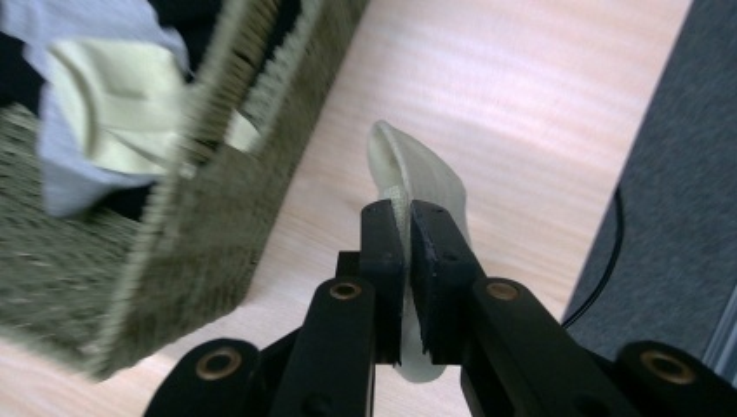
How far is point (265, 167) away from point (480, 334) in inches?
5.56

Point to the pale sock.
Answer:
(421, 174)

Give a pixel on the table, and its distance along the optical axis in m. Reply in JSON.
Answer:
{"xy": [485, 79], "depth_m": 0.226}

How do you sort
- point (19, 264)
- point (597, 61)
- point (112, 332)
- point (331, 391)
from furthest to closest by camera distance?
point (597, 61), point (19, 264), point (112, 332), point (331, 391)

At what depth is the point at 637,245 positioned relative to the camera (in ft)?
2.643

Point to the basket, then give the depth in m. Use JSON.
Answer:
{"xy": [216, 216], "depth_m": 0.156}

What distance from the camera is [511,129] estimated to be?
22.4 cm

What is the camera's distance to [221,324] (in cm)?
24.0

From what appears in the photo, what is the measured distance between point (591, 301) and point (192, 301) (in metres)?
0.865

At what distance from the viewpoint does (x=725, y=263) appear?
2.586 ft

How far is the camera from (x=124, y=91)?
21.2 cm

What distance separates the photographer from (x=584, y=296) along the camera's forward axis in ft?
2.669

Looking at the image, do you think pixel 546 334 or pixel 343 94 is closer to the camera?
pixel 546 334

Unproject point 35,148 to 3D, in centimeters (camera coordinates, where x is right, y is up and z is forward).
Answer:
(-22.2, 4.0, 25.0)

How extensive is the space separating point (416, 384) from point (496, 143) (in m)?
0.153

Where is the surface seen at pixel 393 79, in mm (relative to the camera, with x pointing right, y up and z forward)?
(16, 79, 231)

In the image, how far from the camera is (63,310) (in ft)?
0.487

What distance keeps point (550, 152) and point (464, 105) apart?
0.057m

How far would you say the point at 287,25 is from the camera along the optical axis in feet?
0.755

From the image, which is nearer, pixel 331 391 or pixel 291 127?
pixel 331 391
